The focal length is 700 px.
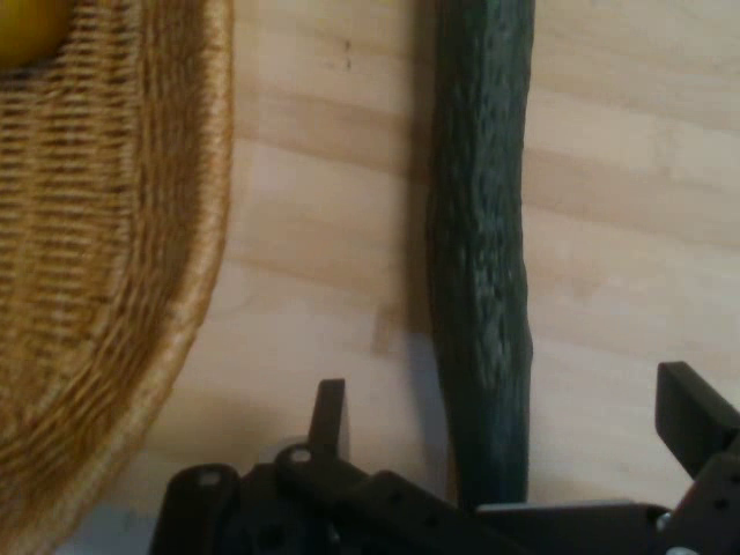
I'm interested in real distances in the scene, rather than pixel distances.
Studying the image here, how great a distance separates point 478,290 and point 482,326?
12 millimetres

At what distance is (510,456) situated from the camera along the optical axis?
0.227m

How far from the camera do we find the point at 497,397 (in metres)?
0.226

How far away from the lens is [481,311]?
0.227 metres

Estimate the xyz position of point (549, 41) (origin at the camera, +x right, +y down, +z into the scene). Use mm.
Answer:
(70, -93, 277)

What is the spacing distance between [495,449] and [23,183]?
0.633ft

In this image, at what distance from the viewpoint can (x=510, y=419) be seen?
227 mm

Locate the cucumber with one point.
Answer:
(483, 231)

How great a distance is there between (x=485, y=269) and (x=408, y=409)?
0.068m

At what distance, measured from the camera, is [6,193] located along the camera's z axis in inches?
10.18

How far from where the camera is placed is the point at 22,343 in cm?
25.0

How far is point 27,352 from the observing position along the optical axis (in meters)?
0.249

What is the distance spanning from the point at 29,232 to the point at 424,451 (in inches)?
6.53

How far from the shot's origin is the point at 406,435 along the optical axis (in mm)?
264

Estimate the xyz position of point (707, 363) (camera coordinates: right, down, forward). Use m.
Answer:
(0.128, 0.033, 0.269)
